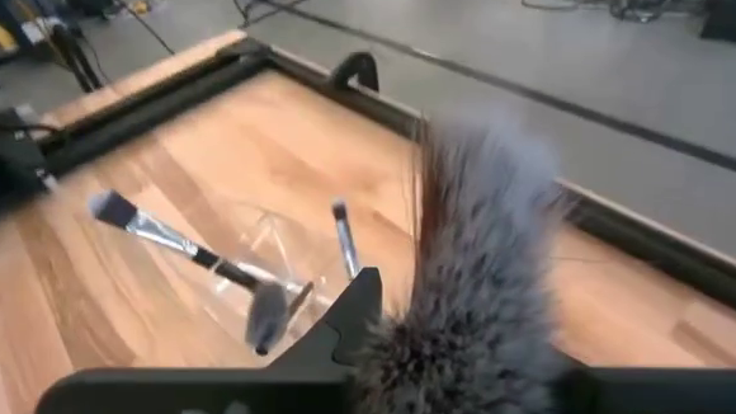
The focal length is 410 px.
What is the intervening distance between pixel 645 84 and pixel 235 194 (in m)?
2.126

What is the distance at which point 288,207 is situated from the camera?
1.281 feet

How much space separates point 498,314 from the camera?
0.219ft

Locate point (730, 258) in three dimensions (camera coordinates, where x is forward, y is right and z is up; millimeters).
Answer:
(294, 258, -37)

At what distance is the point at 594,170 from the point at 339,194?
146.6 cm

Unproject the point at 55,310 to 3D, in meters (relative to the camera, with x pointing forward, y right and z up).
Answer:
(0.336, -0.262, -0.087)

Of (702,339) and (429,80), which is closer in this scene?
(702,339)

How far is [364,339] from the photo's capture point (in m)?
0.067

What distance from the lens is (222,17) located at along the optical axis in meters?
2.950

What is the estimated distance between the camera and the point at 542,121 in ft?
5.880

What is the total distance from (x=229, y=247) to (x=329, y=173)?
0.399ft

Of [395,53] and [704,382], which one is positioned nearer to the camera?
[704,382]

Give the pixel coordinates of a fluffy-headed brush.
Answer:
(473, 297)

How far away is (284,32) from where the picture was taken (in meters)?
2.698

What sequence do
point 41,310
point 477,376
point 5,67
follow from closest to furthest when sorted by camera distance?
point 477,376, point 41,310, point 5,67

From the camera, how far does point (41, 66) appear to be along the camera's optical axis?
2.683 metres

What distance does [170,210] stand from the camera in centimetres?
40.6

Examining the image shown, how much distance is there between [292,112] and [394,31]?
2.283m
